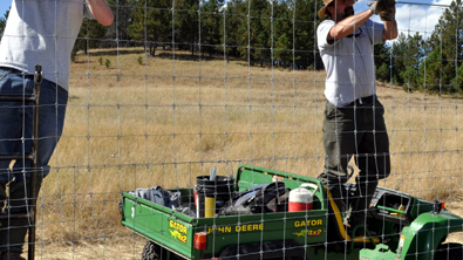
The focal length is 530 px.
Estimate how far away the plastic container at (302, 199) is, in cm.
385.7
